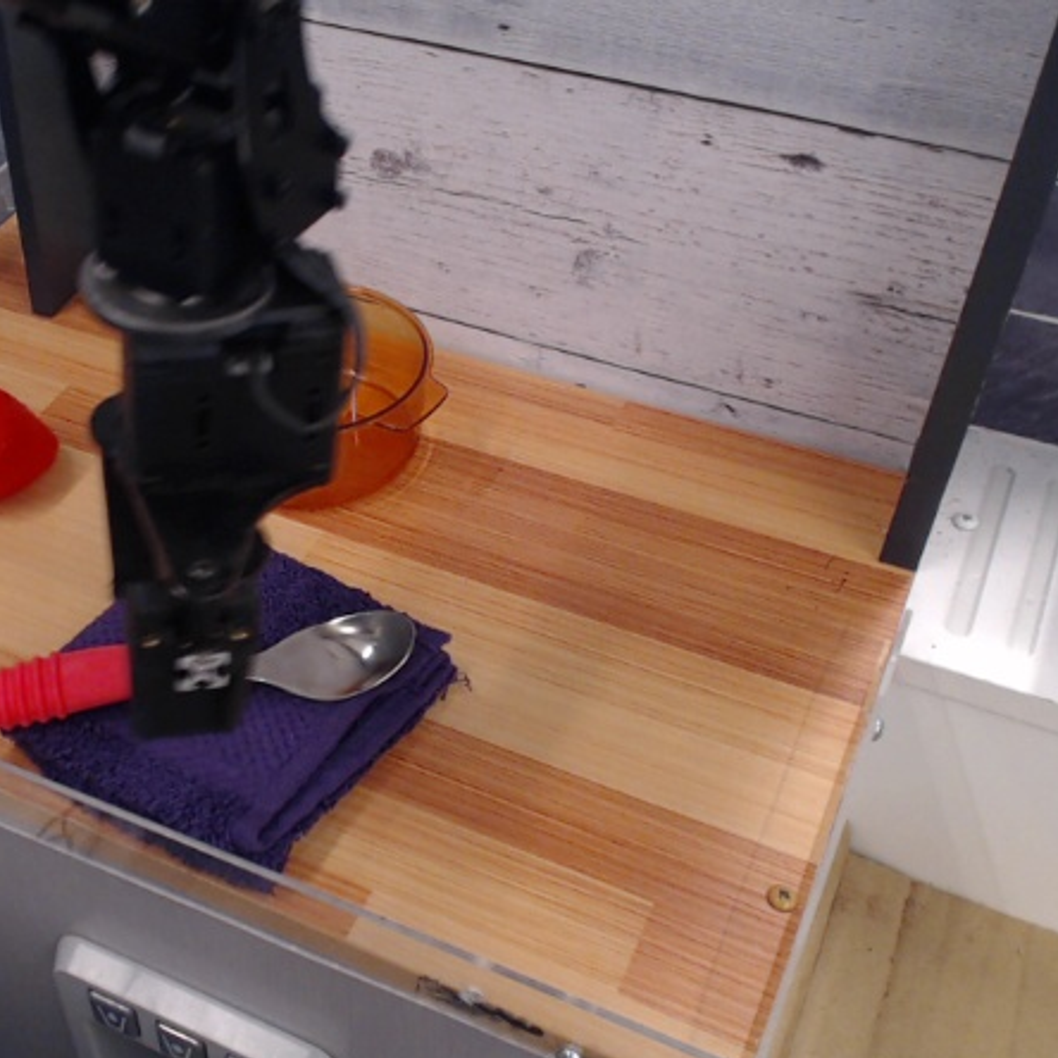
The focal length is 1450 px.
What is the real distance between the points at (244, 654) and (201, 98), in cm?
12.0
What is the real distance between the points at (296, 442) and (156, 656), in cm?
5.8
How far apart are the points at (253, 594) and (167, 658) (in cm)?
2.4
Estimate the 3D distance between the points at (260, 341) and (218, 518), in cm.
4.0
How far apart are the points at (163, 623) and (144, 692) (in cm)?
2.3
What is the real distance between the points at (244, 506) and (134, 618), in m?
0.035
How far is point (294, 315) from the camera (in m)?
0.305
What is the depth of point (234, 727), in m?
0.351
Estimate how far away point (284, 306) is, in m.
0.305
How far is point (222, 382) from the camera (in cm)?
31.2
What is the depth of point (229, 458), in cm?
32.6
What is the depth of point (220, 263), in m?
0.294
